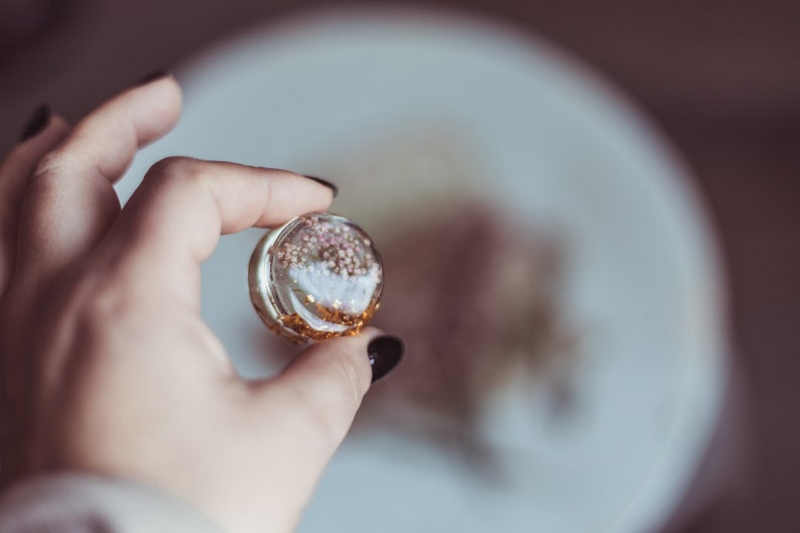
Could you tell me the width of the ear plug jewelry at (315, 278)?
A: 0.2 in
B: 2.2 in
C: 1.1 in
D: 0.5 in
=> C
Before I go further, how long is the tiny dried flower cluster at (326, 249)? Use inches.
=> 0.8 in
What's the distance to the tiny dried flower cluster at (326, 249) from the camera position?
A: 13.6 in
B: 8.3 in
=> B
